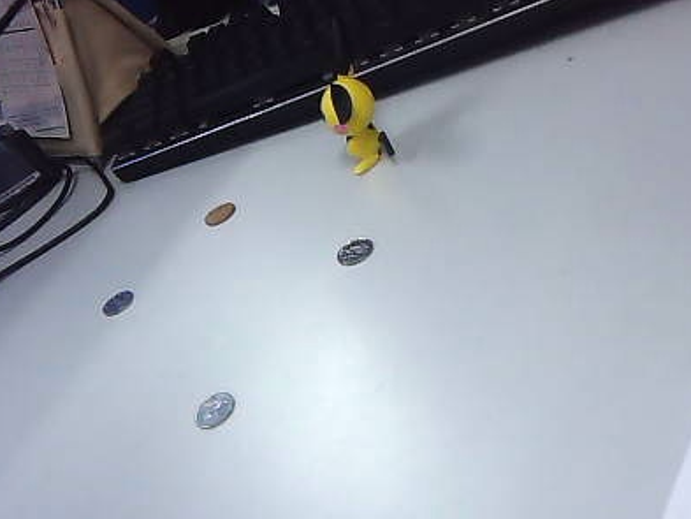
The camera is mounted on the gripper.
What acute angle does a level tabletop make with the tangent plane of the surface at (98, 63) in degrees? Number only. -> 89
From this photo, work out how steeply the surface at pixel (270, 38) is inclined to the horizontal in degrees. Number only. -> 4
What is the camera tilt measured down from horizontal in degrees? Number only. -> 32
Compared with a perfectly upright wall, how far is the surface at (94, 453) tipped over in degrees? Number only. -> 90
